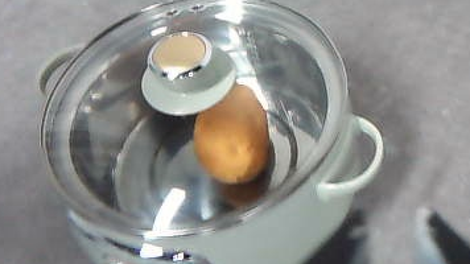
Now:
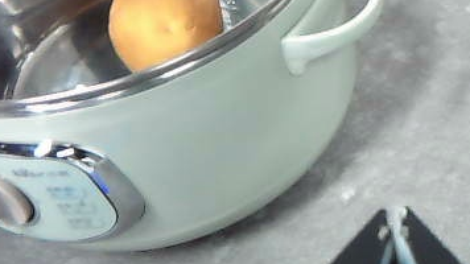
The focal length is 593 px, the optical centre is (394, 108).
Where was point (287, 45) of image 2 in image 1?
[320, 189]
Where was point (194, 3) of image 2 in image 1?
[253, 131]
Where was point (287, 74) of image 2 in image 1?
[317, 202]
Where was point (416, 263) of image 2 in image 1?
on the gripper
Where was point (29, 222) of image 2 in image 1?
out of view
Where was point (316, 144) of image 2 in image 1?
[329, 233]
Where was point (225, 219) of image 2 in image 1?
out of view
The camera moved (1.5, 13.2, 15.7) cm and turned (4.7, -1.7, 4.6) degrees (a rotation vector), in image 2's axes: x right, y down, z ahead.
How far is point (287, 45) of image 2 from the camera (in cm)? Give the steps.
In image 1: (320, 189)
Lens distortion: small
Without the rotation = (320, 189) rotated by (-4.7, 1.7, -4.6) degrees = (346, 244)
Shift in y = 244 - 45 = 199 px
Pixels from centre = 244 - 108 = 136 px
Depth = (focal length * move down - pixels from centre * move ahead) / shift = (593 * 13.2 - 136 * 15.7) / 199 = (7827.6 - 2135.2) / 199 = 5692.4 / 199 = 28.6 cm
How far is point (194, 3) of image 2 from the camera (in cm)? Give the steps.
In image 1: (253, 131)
Lens distortion: small
Without the rotation = (253, 131) rotated by (-4.7, 1.7, -4.6) degrees = (275, 190)
Shift in y = 190 - 3 = 187 px
Pixels from centre = 190 - 108 = 82 px
Depth = (focal length * move down - pixels from centre * move ahead) / shift = (593 * 13.2 - 82 * 15.7) / 187 = (7827.6 - 1287.4) / 187 = 6540.2 / 187 = 35.0 cm
